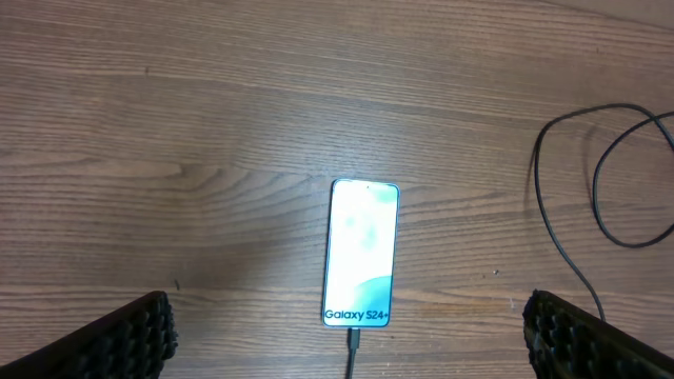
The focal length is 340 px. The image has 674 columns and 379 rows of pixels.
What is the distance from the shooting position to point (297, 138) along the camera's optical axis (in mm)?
371

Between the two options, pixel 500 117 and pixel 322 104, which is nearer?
pixel 322 104

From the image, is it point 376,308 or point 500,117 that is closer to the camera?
point 376,308

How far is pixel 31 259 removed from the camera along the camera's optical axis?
12.37 inches

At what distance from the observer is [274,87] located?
0.368 meters

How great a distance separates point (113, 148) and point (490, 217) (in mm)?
422

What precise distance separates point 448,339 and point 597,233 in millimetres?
253

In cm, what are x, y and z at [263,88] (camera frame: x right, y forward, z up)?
(-7.9, 36.5, 10.8)

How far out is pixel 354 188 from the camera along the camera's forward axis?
372 millimetres

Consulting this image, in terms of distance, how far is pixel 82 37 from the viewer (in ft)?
1.083

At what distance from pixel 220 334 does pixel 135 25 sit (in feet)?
1.061

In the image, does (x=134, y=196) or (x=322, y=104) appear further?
(x=322, y=104)

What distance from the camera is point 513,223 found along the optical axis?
42.4 centimetres

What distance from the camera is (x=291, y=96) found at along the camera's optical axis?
37.1 cm

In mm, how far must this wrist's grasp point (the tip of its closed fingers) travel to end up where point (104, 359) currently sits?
53

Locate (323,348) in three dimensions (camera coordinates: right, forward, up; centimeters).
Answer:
(-1.5, 36.8, -17.1)

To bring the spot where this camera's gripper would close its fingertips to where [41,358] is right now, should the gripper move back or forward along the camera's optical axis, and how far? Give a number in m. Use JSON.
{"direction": "back", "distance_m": 0.037}

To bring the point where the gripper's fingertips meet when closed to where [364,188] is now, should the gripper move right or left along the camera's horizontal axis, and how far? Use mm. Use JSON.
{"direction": "right", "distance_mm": 30}

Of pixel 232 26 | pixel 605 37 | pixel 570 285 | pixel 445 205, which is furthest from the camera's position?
pixel 605 37

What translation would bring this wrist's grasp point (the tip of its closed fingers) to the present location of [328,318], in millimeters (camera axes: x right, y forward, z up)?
(-9, 267, -102)

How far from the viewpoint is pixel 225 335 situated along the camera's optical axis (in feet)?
1.139

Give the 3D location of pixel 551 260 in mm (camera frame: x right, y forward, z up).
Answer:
(273, 434, -90)

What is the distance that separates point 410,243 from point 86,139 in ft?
1.149

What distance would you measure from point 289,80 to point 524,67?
0.996 ft

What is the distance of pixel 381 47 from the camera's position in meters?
0.396

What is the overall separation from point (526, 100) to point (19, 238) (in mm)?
572

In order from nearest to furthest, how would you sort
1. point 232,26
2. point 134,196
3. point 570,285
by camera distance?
point 134,196
point 232,26
point 570,285
